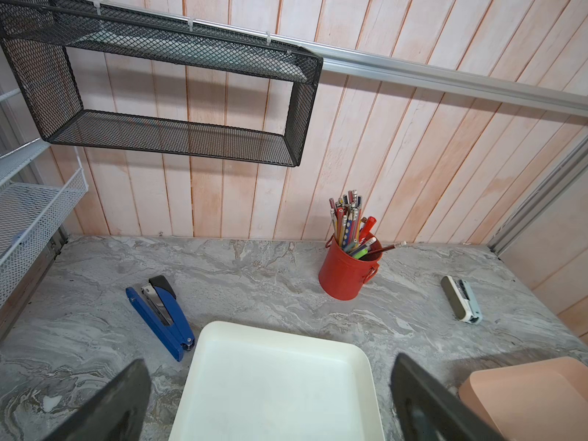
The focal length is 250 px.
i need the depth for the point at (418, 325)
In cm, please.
51.2cm
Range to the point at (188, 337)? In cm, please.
36.4cm
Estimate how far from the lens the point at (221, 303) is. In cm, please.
44.6cm
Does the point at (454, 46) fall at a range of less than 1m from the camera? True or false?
true
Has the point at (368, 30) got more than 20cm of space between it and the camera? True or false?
true
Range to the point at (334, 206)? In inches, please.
17.5in
